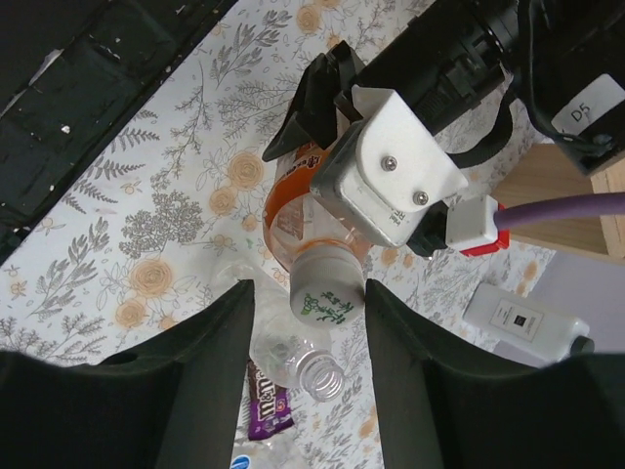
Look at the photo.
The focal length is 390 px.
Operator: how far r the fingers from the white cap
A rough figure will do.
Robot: 1 centimeter
